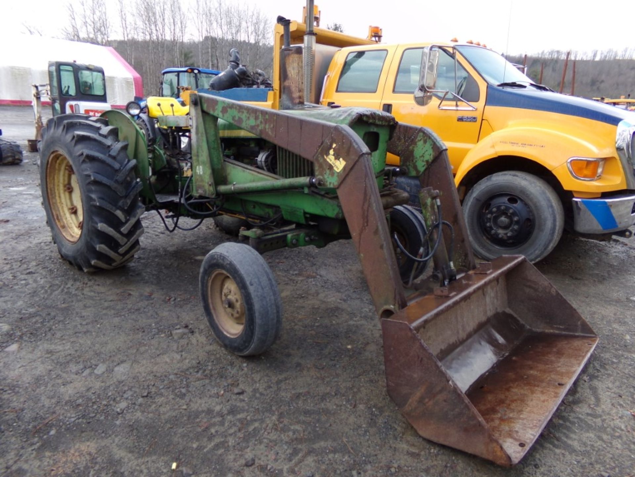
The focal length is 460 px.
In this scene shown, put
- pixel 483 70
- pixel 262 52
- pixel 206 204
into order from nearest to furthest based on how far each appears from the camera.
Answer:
pixel 206 204, pixel 483 70, pixel 262 52

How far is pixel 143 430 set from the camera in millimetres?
2332

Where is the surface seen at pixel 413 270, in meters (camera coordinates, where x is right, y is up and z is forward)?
(0.62, -0.20, 2.95)

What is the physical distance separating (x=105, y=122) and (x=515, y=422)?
4.04m

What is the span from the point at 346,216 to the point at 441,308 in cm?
75

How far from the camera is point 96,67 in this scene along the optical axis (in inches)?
536

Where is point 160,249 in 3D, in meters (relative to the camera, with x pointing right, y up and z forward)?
(-1.72, -0.12, 5.05)

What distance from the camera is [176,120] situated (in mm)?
3980

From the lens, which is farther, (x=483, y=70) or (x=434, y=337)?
(x=483, y=70)

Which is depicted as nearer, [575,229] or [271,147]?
[271,147]

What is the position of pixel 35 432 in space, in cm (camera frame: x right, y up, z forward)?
(-141, -97, 230)

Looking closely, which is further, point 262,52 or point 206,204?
point 262,52

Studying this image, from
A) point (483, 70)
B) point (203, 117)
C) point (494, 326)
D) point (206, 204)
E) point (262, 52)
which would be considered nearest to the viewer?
point (494, 326)

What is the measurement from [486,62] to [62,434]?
5.22 meters

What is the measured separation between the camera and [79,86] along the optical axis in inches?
510

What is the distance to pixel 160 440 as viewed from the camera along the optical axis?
2270mm

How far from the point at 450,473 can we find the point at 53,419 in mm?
2002

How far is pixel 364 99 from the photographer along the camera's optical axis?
5.58m

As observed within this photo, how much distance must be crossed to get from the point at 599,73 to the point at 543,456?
3873 cm

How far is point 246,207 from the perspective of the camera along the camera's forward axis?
150 inches

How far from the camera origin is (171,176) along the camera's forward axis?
14.9 feet

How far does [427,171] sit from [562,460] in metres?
1.91

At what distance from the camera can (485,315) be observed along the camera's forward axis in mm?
2930
